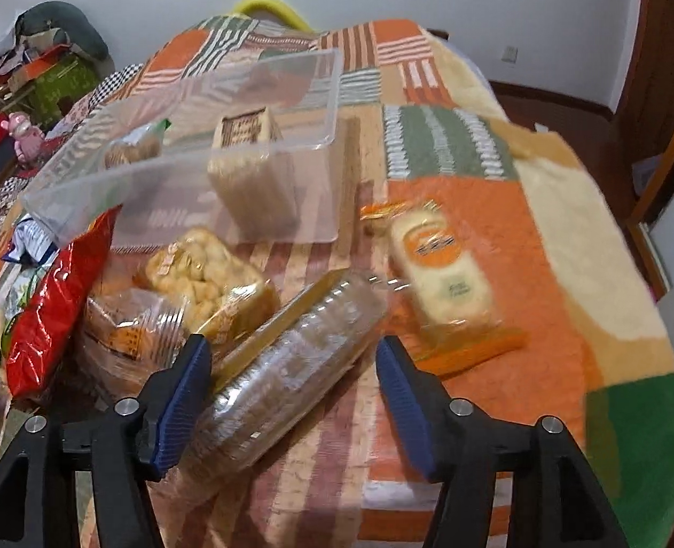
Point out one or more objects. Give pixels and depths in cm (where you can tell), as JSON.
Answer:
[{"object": "clear plastic bin", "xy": [213, 153]}, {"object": "orange-labelled bread pack", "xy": [445, 271], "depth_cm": 14.6}, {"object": "red bag", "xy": [61, 303], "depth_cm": 11.0}, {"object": "cracker pack", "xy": [248, 164], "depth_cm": 15.0}]

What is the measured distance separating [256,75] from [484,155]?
19.8 cm

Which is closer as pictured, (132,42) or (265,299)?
(265,299)

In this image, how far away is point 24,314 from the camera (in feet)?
0.325

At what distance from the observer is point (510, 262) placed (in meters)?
0.167

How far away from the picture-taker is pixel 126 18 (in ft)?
3.334

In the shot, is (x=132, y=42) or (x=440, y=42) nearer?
(x=440, y=42)

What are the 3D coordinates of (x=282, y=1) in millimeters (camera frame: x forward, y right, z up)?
(1099, -195, 1226)

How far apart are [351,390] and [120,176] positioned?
0.552 feet

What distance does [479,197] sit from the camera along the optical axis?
0.197 metres

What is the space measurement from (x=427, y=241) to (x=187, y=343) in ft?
0.385

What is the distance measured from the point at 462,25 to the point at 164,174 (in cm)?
168.7

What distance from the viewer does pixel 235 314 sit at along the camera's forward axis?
135 millimetres

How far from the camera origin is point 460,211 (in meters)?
0.193

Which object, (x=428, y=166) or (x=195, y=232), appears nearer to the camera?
(x=195, y=232)

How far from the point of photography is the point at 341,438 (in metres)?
0.119

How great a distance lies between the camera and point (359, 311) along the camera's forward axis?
0.126 meters

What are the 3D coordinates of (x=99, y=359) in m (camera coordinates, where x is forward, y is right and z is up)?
(0.113, -0.101, -0.039)
